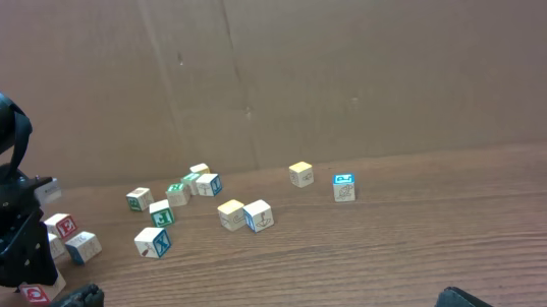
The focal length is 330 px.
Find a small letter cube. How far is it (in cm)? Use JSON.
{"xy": [83, 245], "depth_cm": 45.8}
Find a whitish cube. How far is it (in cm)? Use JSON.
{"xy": [230, 209], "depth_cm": 46.6}
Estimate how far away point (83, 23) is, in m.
0.59
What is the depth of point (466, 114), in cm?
55.6
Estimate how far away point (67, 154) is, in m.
0.74
